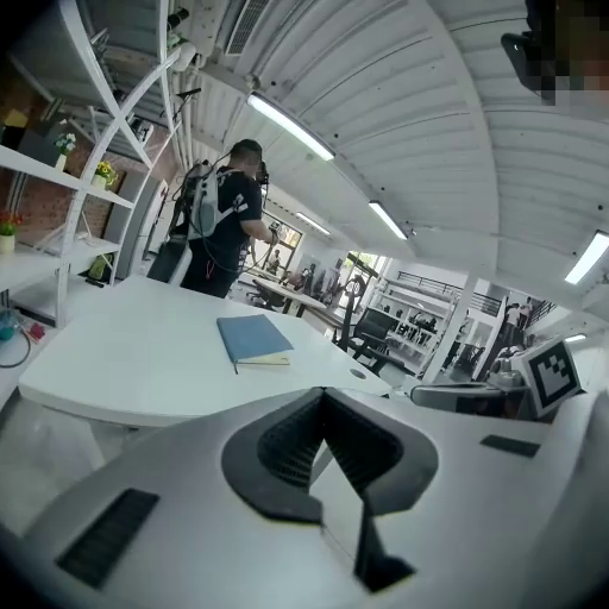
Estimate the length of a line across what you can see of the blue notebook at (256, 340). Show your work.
Physical span ≈ 14.9 cm
Endpoints: (225, 345), (284, 336)
Span in the image = sqrt((284 - 225)^2 + (345 - 336)^2) = 60 px
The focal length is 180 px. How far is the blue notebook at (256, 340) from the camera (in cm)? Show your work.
Depth = focal length * physical span / span in the image = 180 * 14.9 / 60 = 44.7 cm
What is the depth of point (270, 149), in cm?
254.9
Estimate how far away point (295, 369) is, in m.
0.430
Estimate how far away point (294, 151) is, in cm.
245.1
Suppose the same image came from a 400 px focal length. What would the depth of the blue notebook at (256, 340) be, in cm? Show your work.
Depth = focal length * physical span / span in the image = 400 * 14.9 / 60 = 99.3 cm
